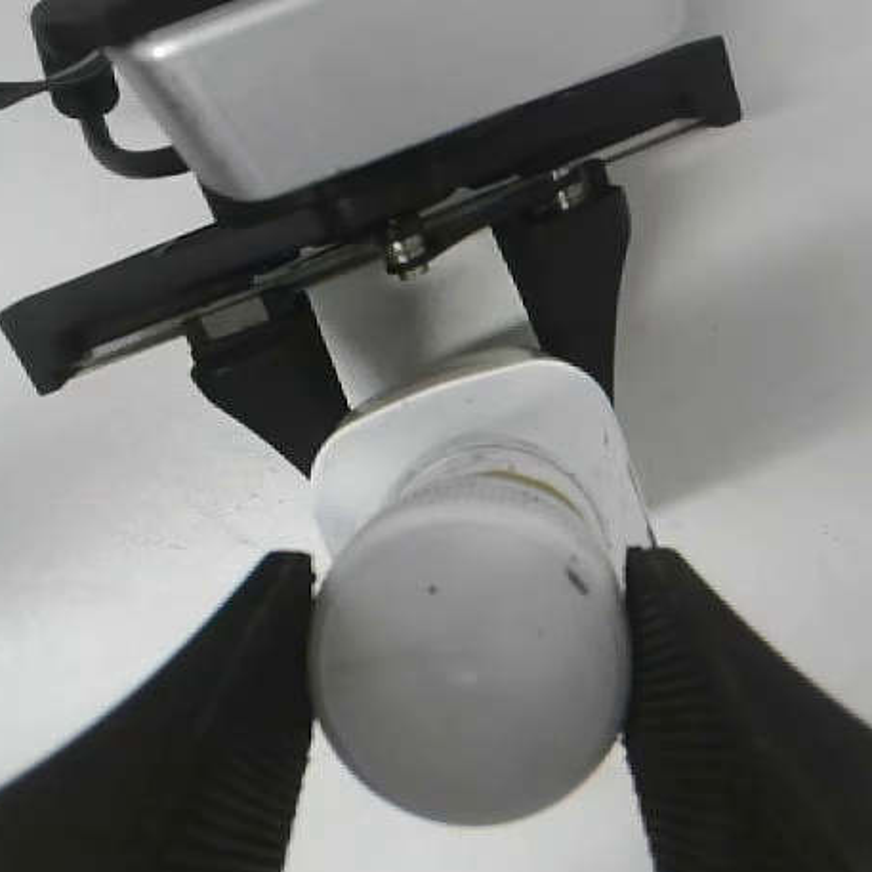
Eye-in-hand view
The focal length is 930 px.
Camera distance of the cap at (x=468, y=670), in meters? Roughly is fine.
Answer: 0.11 meters
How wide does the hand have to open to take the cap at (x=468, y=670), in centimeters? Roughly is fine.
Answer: 4 centimeters
